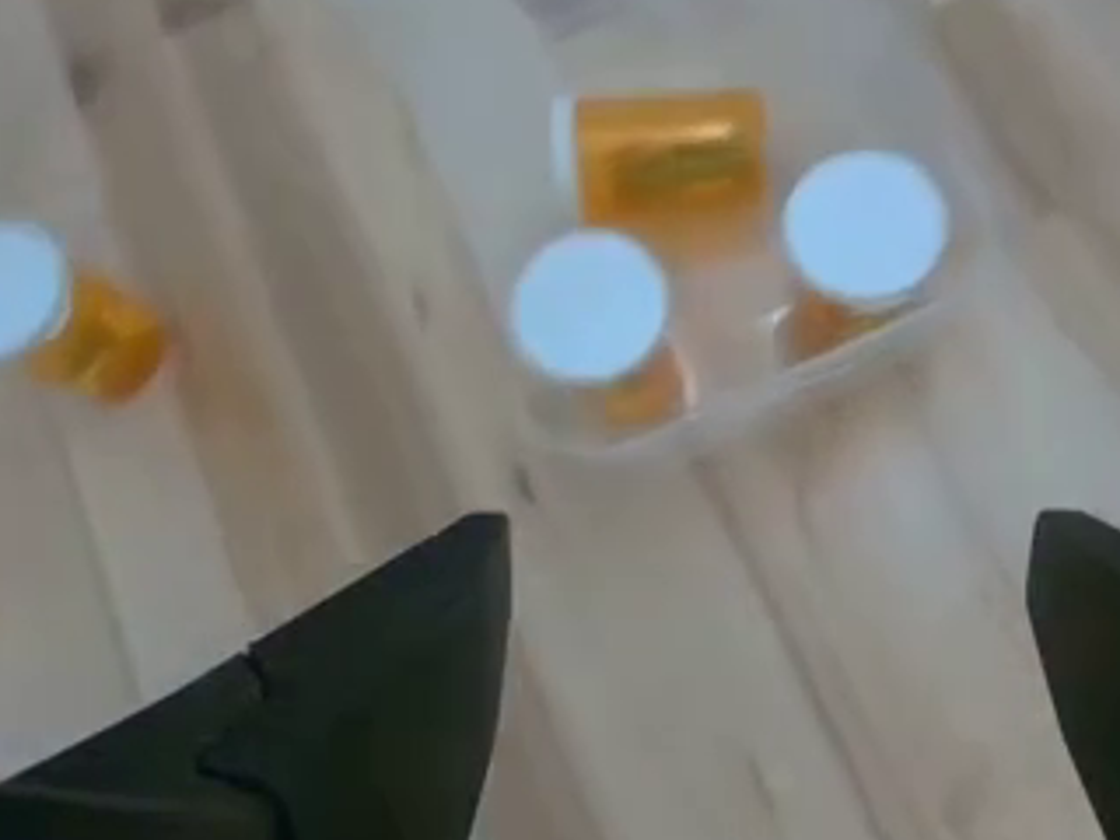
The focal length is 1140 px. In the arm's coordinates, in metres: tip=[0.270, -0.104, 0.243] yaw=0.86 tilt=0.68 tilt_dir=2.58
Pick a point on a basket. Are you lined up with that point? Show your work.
Basket: pixel (719, 425)
Where the gripper would land if lowered vertically: (800, 674)
Error right in the image ≈ -0.024 m
Error up in the image ≈ 0.080 m
Image right, in the arm's axes = (cos(yaw), sin(yaw)) = (cos(0.86), sin(0.86)) = (0.652, 0.758)
Image up, in the arm's axes = (-sin(yaw), cos(yaw)) = (-0.758, 0.652)
Move = error right × image right + error up × image up = -0.024 × (0.652, 0.758) + 0.080 × (-0.758, 0.652) = (-0.076, 0.034) m
Goal = tip + move = (0.270, -0.104) + (-0.076, 0.034) = (0.194, -0.070) m
Distance to move = √((-0.076)² + 0.034²) = 0.083 m
Lined up (within 0.02 m)? 0.083 ≥ 0.02, so no
